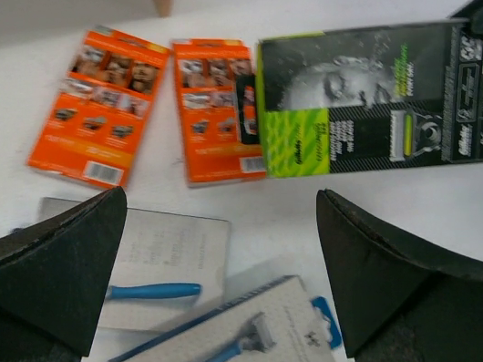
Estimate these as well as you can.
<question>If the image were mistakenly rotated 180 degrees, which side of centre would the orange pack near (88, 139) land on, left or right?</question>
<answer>right</answer>
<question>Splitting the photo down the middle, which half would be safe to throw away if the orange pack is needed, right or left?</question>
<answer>right</answer>
